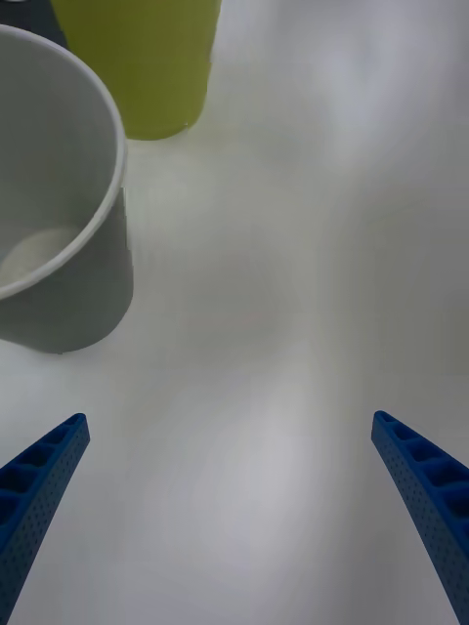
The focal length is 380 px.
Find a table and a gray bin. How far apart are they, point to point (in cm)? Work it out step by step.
Table: at (313, 293), depth: about 48.4 cm
Gray bin: at (59, 194), depth: about 43.3 cm
Difference across the image: about 31.8 cm
Depth difference = 48.4 - 43.3 = 5.1 cm
Total distance = sqrt(difference across the image^2 + depth difference^2) = sqrt(31.8^2 + 5.1^2) = 32.2 cm
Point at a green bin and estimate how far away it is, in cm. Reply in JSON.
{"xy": [136, 58], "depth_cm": 40.3}
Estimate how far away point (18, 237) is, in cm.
45.4
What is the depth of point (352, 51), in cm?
62.3
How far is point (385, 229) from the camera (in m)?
0.53
